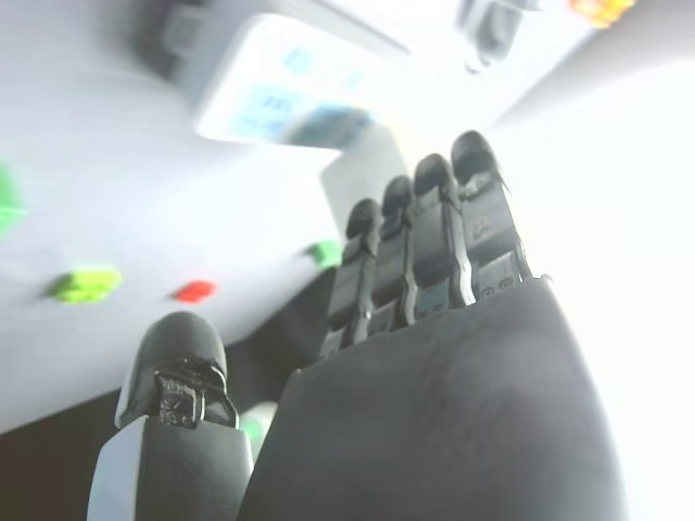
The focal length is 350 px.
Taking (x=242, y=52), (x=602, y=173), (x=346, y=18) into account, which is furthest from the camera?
(x=602, y=173)

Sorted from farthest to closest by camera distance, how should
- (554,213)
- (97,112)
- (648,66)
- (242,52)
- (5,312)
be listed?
(554,213) → (648,66) → (5,312) → (97,112) → (242,52)

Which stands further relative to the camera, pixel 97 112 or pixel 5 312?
pixel 5 312

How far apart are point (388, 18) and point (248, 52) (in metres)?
0.106

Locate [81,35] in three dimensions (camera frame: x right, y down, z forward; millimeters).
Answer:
(-109, -90, 130)

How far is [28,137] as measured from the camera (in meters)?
0.153

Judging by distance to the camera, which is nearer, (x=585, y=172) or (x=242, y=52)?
(x=242, y=52)

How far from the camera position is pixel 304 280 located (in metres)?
0.647

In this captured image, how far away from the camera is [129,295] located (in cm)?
33.8

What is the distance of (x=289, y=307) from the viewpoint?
2.482 ft

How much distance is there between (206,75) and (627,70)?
45.9cm

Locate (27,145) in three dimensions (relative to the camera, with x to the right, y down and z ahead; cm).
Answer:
(-15.5, -5.7, 15.6)

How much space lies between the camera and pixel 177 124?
192 mm

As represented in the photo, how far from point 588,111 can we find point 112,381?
78.9cm

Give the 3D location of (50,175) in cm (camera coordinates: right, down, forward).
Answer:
(-16.2, -4.9, 17.6)

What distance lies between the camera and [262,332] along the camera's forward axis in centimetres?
79.4

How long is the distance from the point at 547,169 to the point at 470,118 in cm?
18.7

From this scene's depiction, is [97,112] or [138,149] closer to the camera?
[97,112]

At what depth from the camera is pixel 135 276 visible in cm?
31.0

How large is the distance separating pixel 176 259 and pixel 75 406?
44.6 cm

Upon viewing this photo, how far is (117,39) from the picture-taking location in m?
0.138

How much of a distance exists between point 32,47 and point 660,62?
0.528m

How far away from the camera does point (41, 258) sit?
0.225 meters
